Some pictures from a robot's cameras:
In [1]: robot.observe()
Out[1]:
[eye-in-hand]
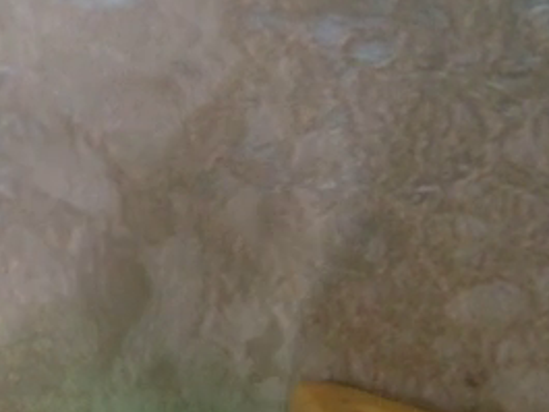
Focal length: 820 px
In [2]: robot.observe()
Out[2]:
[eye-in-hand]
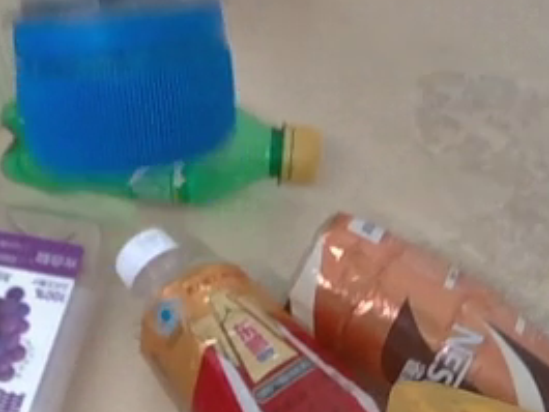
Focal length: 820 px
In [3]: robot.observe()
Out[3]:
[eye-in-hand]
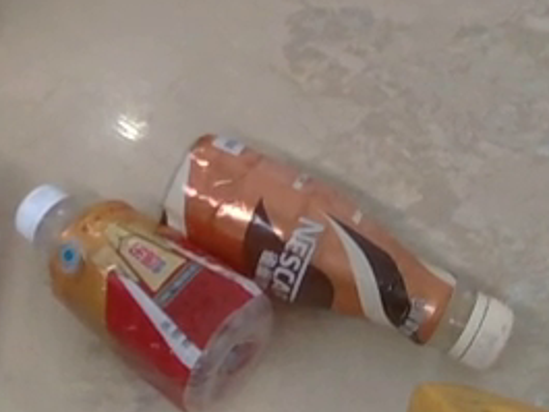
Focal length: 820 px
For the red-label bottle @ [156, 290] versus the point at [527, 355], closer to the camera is the red-label bottle @ [156, 290].
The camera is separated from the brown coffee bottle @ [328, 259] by 0.38 meters.
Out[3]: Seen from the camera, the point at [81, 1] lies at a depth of 0.55 meters.
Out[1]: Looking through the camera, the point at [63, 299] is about 0.10 meters away.
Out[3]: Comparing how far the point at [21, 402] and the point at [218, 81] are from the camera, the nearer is the point at [21, 402].
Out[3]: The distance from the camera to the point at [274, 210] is 0.38 meters.
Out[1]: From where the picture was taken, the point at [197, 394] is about 0.10 meters away.
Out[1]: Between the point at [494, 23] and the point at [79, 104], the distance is 0.04 meters.
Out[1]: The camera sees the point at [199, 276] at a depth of 0.09 meters.
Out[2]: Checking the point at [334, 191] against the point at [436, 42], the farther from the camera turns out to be the point at [436, 42].
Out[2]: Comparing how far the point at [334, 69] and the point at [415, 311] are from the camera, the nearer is the point at [415, 311].
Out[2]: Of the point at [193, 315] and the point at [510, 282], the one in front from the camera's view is the point at [193, 315].
